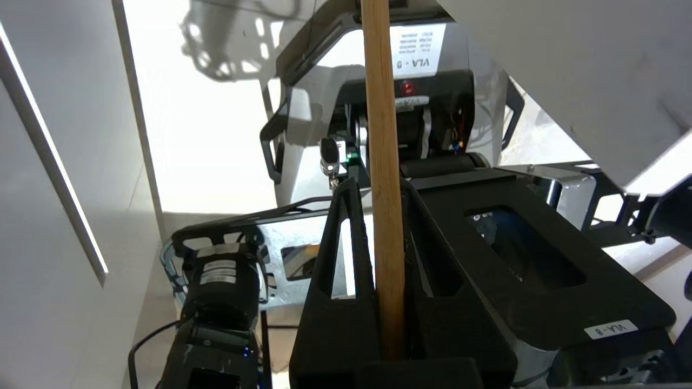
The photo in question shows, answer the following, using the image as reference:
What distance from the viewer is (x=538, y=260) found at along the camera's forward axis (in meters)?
0.41

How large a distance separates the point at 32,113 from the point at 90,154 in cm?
16.8

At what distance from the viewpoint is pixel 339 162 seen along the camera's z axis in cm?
51.6

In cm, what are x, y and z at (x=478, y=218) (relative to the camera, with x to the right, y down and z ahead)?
(17.0, 2.3, 44.0)

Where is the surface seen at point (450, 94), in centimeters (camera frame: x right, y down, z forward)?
(21.4, -21.2, 70.3)

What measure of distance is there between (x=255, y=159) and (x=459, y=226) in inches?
29.24

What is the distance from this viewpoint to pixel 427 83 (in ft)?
2.17

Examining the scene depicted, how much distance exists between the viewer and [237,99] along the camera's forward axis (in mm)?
880

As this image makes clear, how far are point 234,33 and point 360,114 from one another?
13.31 inches

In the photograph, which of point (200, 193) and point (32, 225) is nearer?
point (32, 225)

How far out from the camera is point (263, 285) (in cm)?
45.8

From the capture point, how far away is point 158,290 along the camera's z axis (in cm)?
109.9

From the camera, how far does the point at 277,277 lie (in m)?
0.48

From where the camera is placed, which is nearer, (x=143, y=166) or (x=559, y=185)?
(x=559, y=185)

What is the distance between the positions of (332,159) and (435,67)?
0.29 meters

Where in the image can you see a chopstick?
[385,161]

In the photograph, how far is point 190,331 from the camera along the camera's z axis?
0.35 metres

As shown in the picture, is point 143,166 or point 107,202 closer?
point 107,202
